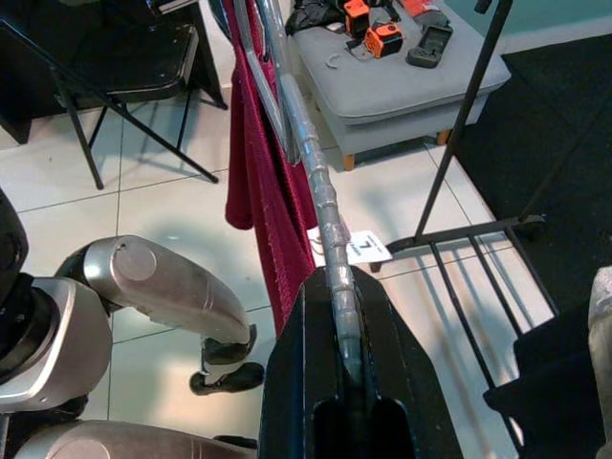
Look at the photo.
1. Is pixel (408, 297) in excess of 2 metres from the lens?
No.
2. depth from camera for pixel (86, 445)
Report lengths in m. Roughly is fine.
About 0.31 metres.
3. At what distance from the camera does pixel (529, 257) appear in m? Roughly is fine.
About 1.05 metres.
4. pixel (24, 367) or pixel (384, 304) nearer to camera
Pixel (384, 304).
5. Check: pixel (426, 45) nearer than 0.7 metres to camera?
No.
